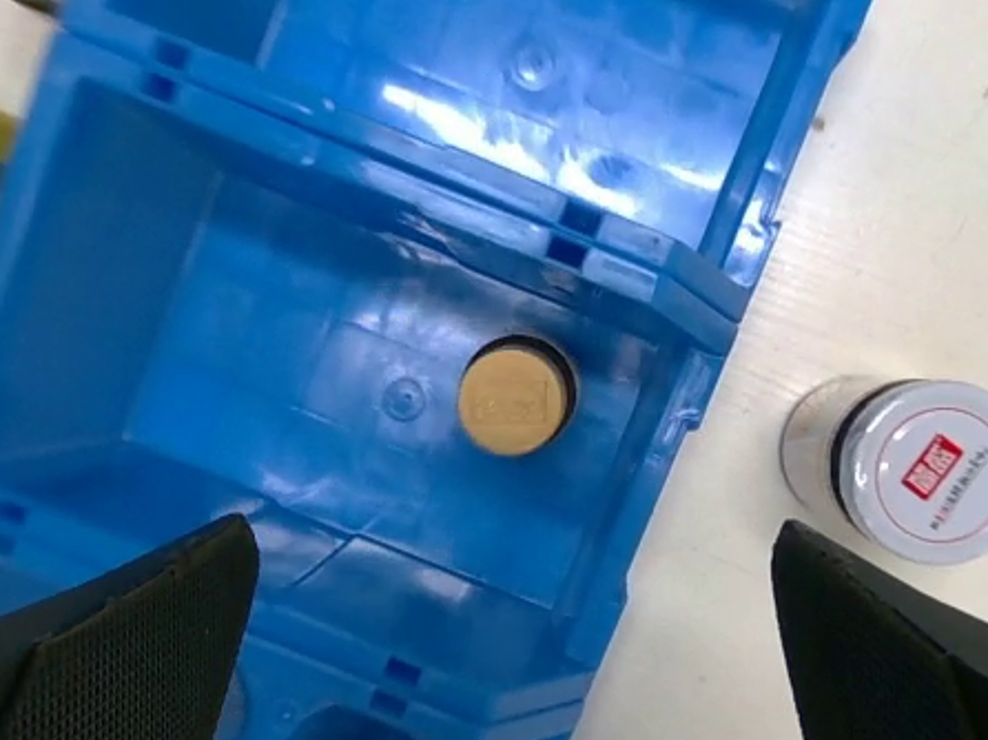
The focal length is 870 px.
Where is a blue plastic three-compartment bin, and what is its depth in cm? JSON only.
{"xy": [348, 140], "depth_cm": 26.2}
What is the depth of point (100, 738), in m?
0.099
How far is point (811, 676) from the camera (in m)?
0.126
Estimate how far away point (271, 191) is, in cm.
36.9
